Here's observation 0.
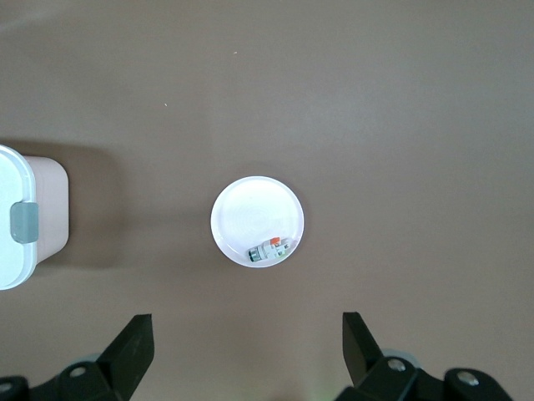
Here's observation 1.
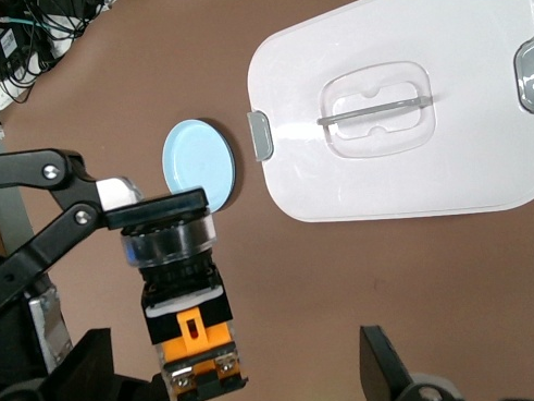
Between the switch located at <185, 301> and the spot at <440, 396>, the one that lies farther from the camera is the switch located at <185, 301>.
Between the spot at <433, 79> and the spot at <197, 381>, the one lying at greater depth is the spot at <433, 79>.
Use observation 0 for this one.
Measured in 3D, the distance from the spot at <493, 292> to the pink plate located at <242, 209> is 0.553 m.
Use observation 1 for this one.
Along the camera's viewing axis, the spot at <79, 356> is 0.129 m out.
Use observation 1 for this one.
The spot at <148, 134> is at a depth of 0.890 m.
